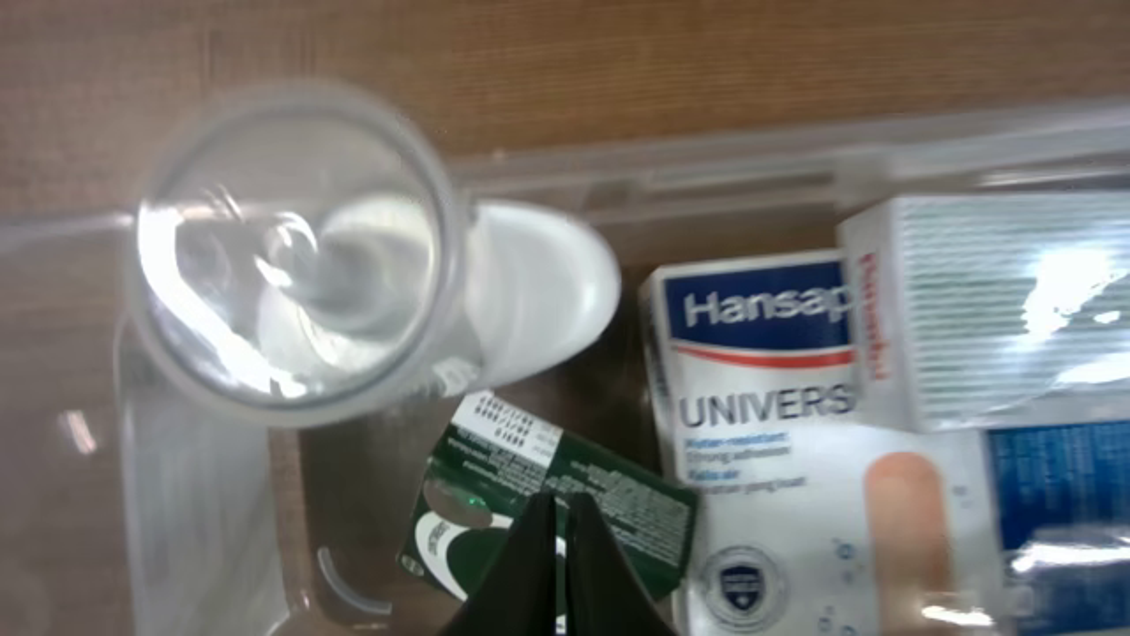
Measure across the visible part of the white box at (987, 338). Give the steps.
Real size ≈ 4.9 cm
Edge pixels: (983, 194), (990, 427)
Apparent size = √((990 − 983)² + (427 − 194)²) = 233 px
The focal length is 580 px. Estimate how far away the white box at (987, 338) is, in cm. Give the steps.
Distance = focal length × real size / apparent size = 580 × 4.9 / 233 = 12.2 cm
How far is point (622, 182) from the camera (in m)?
0.192
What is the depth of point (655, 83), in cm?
19.2
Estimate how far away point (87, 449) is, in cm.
19.6
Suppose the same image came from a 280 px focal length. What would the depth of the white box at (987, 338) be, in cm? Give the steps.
Distance = focal length × real size / apparent size = 280 × 4.9 / 233 = 5.9 cm
